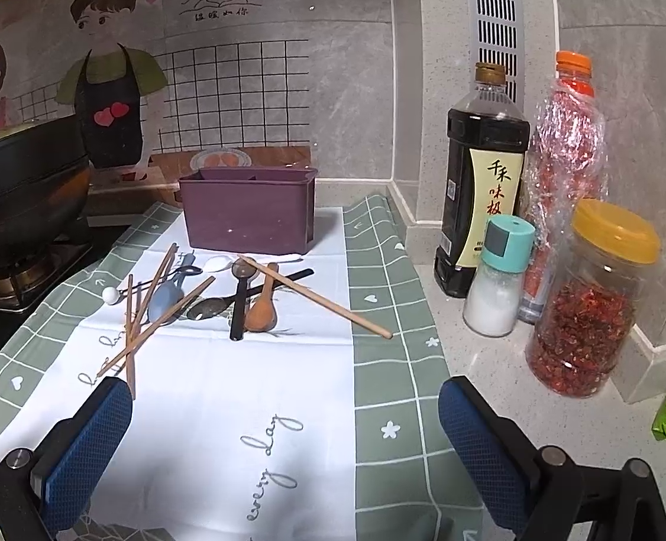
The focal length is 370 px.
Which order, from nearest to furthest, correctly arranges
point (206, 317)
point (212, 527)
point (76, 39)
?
1. point (212, 527)
2. point (206, 317)
3. point (76, 39)

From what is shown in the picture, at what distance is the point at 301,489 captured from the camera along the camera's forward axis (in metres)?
0.210

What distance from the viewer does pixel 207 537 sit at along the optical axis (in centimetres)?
16.8

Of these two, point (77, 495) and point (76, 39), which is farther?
point (76, 39)

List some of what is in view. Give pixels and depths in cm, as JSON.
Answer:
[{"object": "wooden spoon", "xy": [262, 312], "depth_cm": 37.4}, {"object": "blue spoon", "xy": [167, 298], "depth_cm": 37.4}, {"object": "soy sauce bottle", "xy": [483, 191], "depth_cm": 35.5}, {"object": "white-tipped utensil", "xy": [110, 294], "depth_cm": 38.2}, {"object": "purple utensil box", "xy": [248, 211], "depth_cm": 47.4}]

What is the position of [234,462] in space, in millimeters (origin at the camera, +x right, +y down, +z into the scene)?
(-66, 136, 224)

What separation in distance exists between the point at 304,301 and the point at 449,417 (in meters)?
0.313

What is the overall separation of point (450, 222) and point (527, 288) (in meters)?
0.116

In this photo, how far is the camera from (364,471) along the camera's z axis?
22.1cm

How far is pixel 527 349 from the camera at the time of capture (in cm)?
32.9

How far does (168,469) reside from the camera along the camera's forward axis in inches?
8.27

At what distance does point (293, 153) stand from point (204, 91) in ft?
0.652

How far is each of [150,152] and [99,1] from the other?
13.73 inches

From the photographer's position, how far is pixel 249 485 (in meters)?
0.208

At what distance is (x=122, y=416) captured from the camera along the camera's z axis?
9.0cm

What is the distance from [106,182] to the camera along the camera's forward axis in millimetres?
635

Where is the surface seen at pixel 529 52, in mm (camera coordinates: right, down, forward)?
(262, -274, 357)

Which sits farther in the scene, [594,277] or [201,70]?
[201,70]
